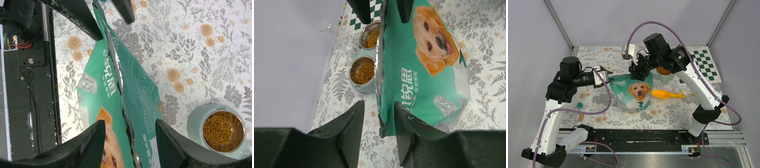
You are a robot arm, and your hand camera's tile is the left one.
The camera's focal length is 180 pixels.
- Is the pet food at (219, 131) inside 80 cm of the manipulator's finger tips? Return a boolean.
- True
